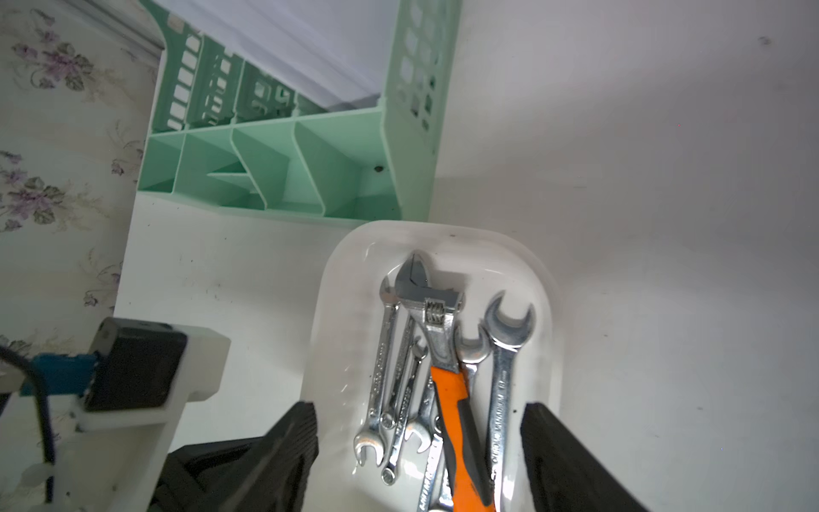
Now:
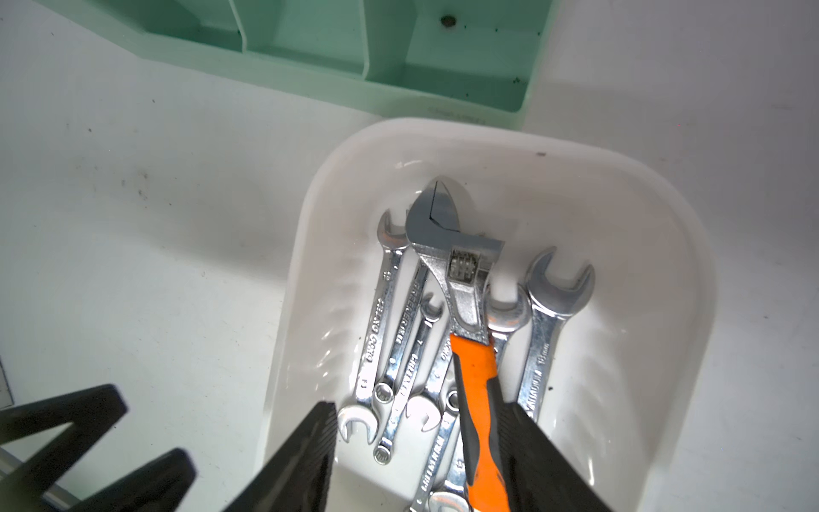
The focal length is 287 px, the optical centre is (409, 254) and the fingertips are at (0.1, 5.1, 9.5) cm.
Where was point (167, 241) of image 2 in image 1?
[237, 323]
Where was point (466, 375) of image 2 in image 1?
[442, 398]
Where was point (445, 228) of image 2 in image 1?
[421, 286]
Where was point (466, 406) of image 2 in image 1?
[444, 426]
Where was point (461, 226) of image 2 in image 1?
[431, 284]
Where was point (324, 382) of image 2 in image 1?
[343, 410]
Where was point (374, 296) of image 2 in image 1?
[379, 341]
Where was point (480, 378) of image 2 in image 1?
[452, 400]
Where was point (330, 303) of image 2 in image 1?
[344, 347]
